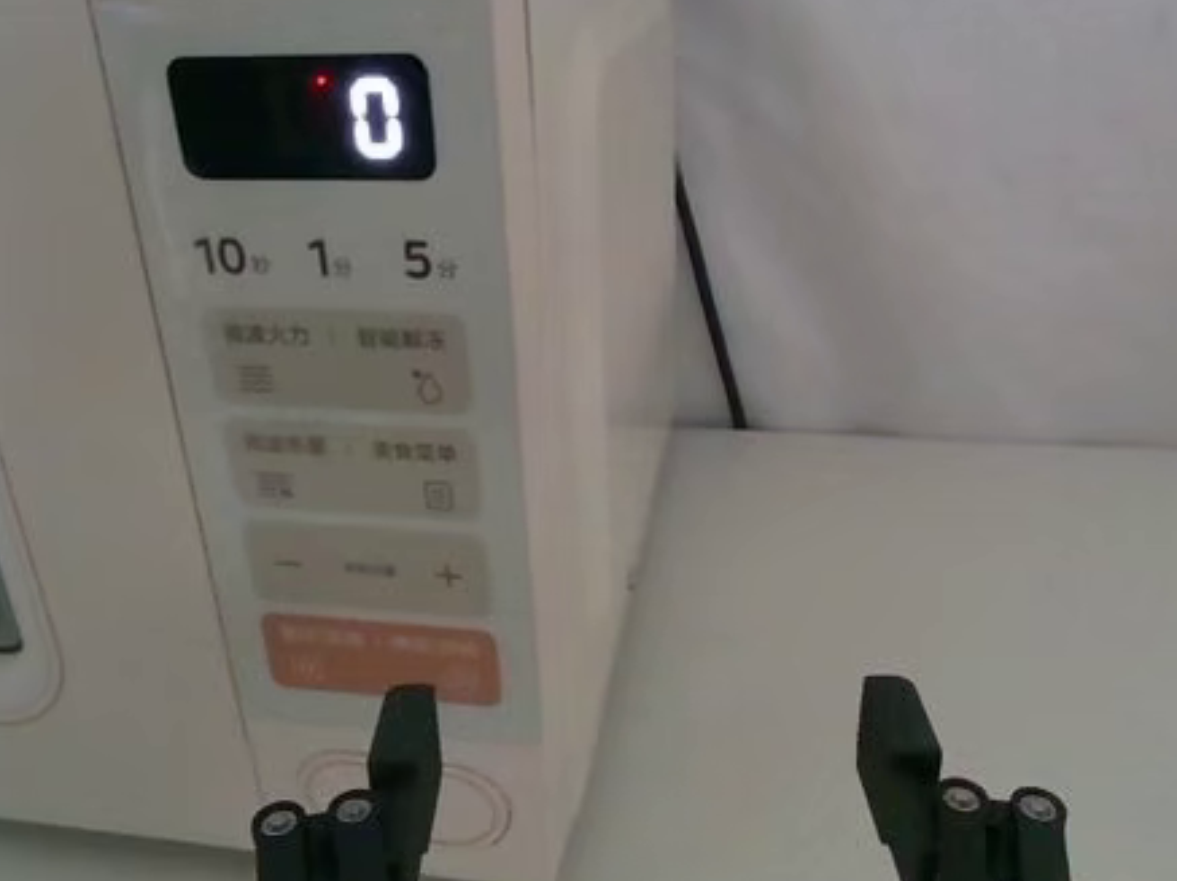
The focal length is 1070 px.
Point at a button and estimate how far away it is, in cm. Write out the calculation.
Location: (332, 653)
Endpoints: (265, 648), (498, 670)
Apparent size = sqrt((498 - 265)**2 + (670 - 648)**2) = 234 px
Physical size ~ 5.9 cm
Distance from the camera = focal length * physical size / apparent size = 1070 * 5.9 / 234 = 27.0 cm
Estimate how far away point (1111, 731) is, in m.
0.347
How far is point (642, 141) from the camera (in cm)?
37.0
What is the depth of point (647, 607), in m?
0.414
